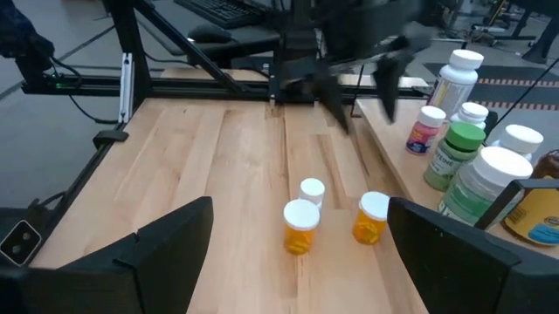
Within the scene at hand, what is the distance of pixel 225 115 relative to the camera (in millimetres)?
638

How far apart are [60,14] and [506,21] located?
5921 millimetres

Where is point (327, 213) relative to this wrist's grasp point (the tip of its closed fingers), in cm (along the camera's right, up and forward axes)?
(6.8, -6.6, 33.3)

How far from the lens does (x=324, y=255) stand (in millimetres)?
386

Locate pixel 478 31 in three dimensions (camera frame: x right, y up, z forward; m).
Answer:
(2.696, 1.711, 3.780)

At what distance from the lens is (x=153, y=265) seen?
6.5 cm

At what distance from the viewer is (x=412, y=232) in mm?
91

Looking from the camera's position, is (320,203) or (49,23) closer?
(320,203)

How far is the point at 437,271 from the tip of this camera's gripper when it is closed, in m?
0.047

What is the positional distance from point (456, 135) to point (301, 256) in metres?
0.268

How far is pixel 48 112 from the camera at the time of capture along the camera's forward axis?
2009mm

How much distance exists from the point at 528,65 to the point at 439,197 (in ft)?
13.541

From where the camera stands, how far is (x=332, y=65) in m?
0.314

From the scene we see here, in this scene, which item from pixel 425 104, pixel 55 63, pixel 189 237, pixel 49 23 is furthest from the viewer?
pixel 49 23

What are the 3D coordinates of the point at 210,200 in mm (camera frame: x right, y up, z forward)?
(-25, -15, 105)

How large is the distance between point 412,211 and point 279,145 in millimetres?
480

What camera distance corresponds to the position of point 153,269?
65mm

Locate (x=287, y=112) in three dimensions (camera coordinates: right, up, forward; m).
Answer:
(0.024, 0.110, 0.665)

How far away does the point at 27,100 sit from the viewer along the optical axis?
212.3 cm

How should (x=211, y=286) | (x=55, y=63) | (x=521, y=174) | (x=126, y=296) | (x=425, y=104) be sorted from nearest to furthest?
(x=126, y=296) < (x=521, y=174) < (x=211, y=286) < (x=425, y=104) < (x=55, y=63)

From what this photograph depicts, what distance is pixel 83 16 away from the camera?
12.205 ft

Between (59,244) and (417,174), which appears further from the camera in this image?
(417,174)

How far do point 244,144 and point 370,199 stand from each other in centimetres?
27.7

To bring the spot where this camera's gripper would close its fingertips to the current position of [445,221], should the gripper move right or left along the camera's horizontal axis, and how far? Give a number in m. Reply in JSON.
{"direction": "right", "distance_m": 0.038}

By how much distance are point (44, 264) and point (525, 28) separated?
17.229ft

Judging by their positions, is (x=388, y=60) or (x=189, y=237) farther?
(x=388, y=60)

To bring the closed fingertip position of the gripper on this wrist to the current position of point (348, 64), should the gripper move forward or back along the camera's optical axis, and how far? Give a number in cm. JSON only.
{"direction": "forward", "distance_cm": 21.2}
